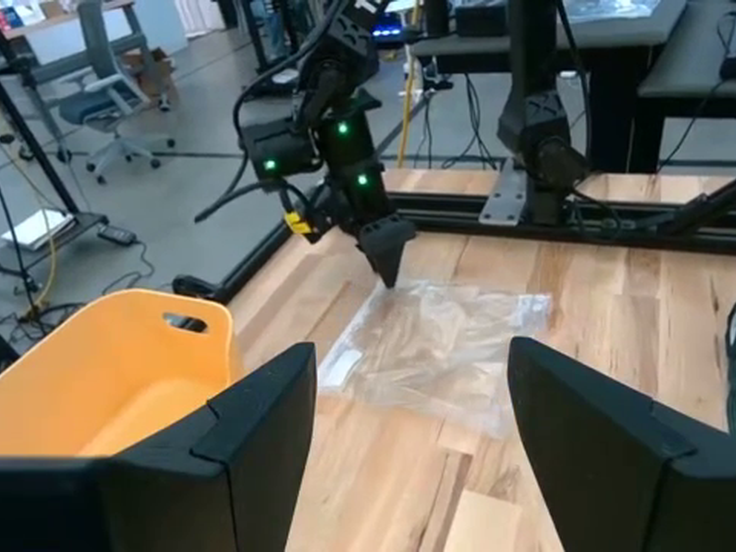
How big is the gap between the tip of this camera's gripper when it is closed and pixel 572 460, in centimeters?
3.9

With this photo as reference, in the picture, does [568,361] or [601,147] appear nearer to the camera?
[568,361]

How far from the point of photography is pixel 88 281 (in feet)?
8.158

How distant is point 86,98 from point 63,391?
142.75 inches

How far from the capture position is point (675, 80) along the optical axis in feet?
2.596

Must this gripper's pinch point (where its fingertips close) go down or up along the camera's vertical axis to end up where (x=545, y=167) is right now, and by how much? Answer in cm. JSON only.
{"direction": "up", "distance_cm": 14.3}

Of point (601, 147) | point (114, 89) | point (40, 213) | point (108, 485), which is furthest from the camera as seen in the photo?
point (114, 89)

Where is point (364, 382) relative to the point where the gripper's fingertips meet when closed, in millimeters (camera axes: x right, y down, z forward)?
(-14, 87, 388)

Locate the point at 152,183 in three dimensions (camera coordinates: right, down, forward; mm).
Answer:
(-1472, -633, 3395)

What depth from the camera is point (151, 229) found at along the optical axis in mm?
2835

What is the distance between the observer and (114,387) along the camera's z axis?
50.7cm

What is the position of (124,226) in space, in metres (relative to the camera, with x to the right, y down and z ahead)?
(-1.428, -0.292, 2.916)

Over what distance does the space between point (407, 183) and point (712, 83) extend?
49.5cm

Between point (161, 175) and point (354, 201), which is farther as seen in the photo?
point (161, 175)

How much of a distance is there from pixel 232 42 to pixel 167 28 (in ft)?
2.460

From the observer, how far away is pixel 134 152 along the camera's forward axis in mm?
3673

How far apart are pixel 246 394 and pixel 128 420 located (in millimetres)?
504

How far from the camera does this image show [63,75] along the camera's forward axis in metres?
3.432

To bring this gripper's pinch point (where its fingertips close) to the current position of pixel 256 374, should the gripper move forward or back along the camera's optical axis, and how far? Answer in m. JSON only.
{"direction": "back", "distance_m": 0.024}

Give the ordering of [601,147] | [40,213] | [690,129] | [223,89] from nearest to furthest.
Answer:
1. [690,129]
2. [601,147]
3. [40,213]
4. [223,89]

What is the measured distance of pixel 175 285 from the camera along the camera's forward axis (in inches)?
25.71

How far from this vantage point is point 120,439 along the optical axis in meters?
0.490

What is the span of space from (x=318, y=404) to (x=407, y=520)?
0.148 meters

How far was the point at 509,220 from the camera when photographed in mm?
642

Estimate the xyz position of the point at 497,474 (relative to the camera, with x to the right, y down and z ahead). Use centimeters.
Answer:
(10.4, 15.9, 39.4)

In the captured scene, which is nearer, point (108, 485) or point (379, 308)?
point (108, 485)
